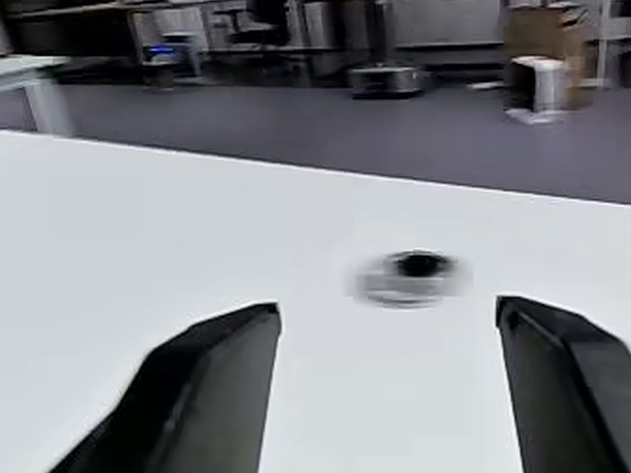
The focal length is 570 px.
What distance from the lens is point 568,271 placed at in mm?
300

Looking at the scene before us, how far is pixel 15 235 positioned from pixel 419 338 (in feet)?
1.135

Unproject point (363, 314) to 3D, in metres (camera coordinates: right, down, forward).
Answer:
(0.025, 0.041, 0.295)

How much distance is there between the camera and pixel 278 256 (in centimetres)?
37.3

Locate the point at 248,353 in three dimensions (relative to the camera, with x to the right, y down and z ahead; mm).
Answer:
(-10, 18, 88)

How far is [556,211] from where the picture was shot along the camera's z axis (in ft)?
1.204

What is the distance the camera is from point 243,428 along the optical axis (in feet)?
0.280

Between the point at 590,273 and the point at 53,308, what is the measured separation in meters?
0.308

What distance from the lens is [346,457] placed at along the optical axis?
0.214 m

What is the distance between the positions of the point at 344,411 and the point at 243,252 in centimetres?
17.5

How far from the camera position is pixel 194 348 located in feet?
0.261

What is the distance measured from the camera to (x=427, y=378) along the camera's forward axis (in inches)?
9.69

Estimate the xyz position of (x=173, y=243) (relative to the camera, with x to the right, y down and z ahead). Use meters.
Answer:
(-0.096, 0.005, 0.416)

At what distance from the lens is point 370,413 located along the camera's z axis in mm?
232

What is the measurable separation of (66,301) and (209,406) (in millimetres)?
320

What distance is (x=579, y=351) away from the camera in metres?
0.068

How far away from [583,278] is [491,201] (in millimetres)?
113
